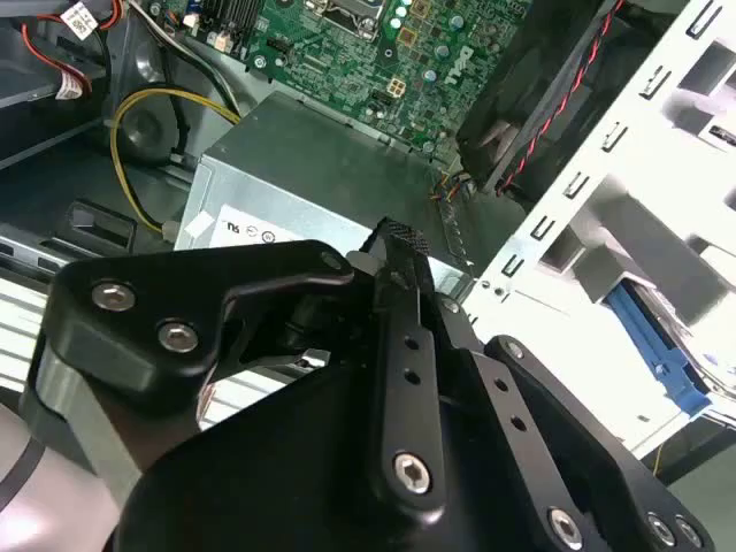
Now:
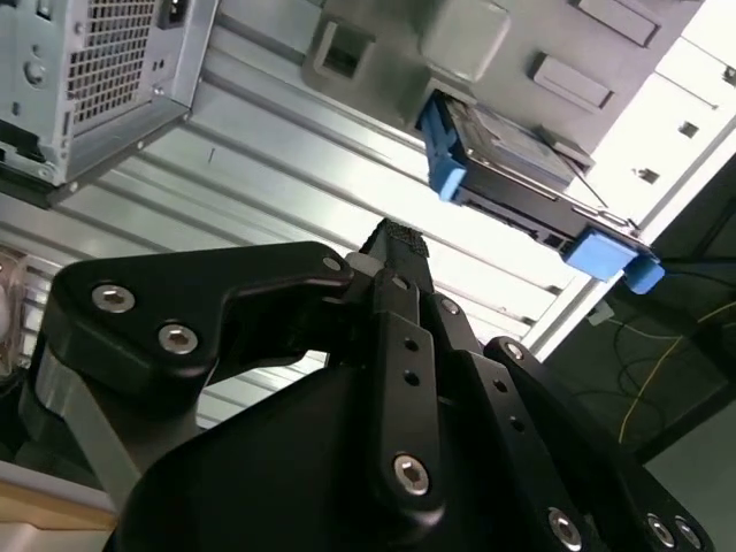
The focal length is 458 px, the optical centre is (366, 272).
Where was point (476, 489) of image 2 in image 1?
on the gripper
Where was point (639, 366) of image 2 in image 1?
hidden
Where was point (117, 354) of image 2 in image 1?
on the gripper
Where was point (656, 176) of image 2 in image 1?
out of view
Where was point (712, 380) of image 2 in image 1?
out of view
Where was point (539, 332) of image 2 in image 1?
[654, 427]
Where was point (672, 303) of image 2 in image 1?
hidden
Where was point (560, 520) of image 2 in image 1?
on the gripper
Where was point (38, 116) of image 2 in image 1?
hidden
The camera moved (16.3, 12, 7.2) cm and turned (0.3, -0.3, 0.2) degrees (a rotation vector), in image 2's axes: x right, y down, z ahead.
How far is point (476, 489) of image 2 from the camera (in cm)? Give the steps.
In image 1: it moves with the camera, so can't triangulate
Estimated depth ≈ 7.7 cm
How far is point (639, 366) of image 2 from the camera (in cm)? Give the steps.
In image 1: hidden, so can't triangulate
Estimated depth ≈ 152.9 cm
